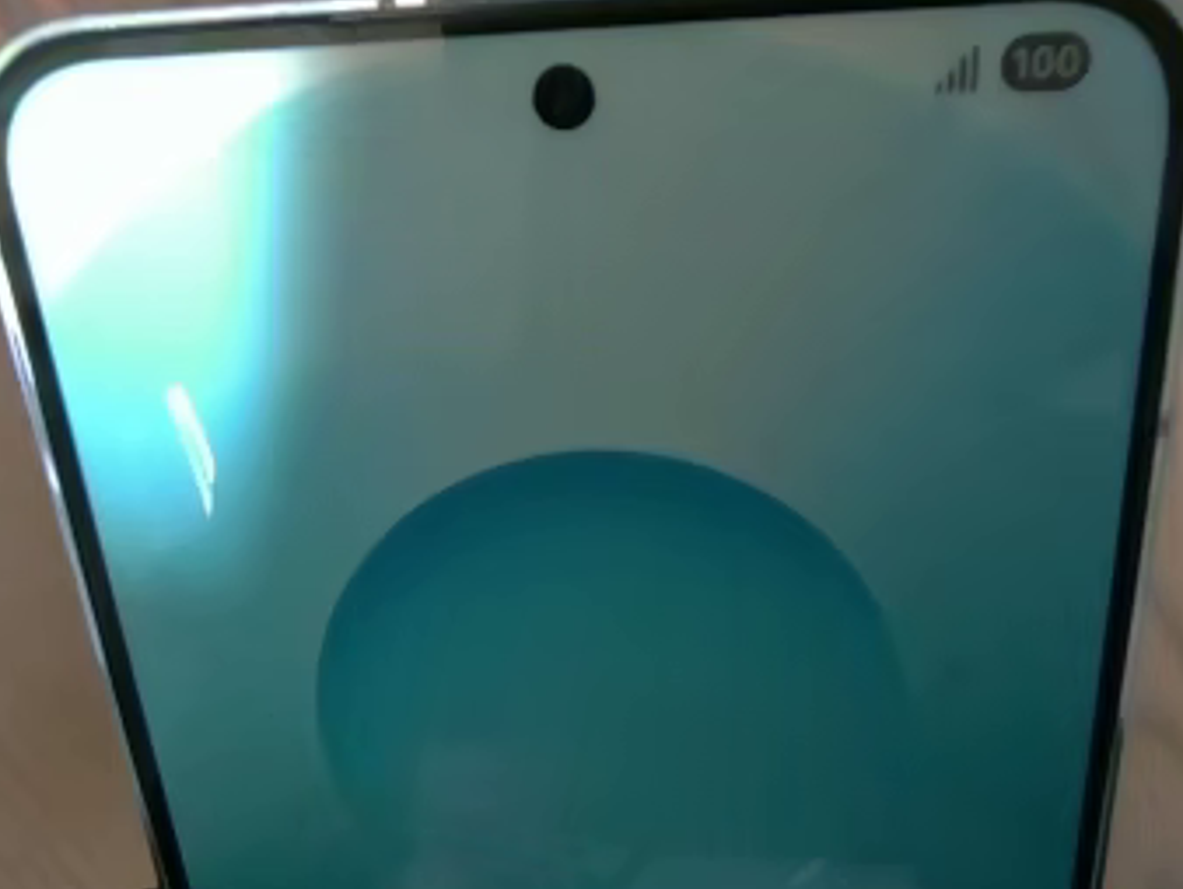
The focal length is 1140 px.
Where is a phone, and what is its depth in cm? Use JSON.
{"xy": [589, 316], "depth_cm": 7.0}
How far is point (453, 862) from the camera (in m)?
0.085
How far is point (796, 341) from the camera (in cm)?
7.0
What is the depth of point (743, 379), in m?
0.071
